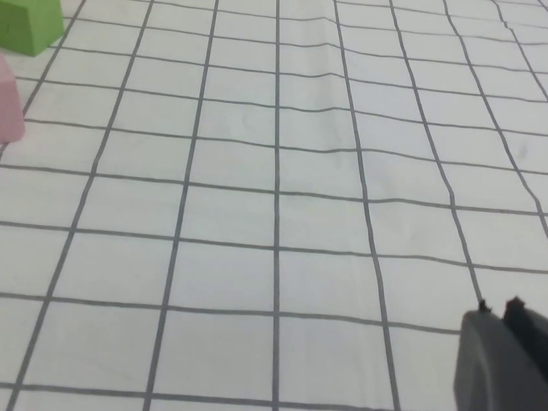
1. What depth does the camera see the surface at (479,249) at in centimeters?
About 29.9 centimeters.
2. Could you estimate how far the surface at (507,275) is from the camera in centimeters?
About 28.8 centimeters.
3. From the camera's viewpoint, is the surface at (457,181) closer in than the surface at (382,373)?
No.
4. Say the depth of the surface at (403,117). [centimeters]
About 37.7 centimeters.
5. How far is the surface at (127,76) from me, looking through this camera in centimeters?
About 37.4 centimeters.
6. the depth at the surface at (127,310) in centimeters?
About 24.7 centimeters.
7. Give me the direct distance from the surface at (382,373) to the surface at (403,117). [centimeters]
About 18.9 centimeters.
